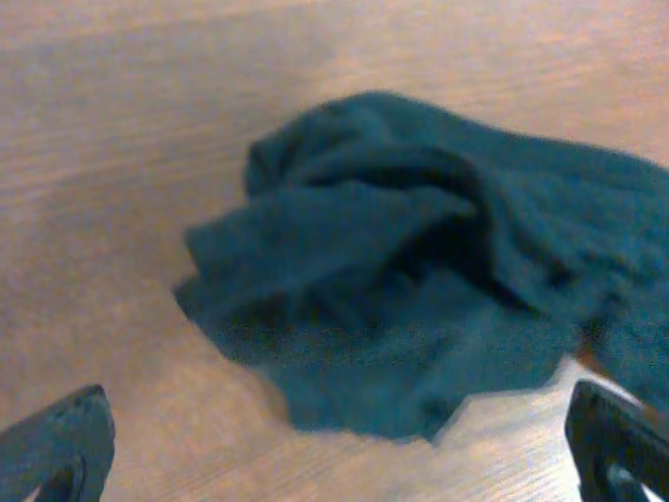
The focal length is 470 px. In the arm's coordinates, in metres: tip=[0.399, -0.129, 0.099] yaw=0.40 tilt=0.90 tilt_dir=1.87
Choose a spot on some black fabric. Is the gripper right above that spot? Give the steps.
Black fabric: pixel (447, 248)
Going straight down, the gripper lands at: (308, 435)
Offset right in the image ~ 0.059 m
Offset up in the image ~ 0.079 m
Image right, in the arm's axes = (cos(yaw), sin(yaw)) = (cos(0.40), sin(0.40)) = (0.921, 0.389)
Image up, in the arm's axes = (-sin(yaw), cos(yaw)) = (-0.389, 0.921)
Move = offset right * image right + offset up * image up = 0.059 * (0.921, 0.389) + 0.079 * (-0.389, 0.921) = (0.024, 0.096) m
New position = tip + move = (0.399, -0.129) + (0.024, 0.096) = (0.423, -0.033) m
Distance to move = sqrt(0.024**2 + 0.096**2) = 0.099 m
Lined up (within 0.02 m)? 0.099 >= 0.02, so no
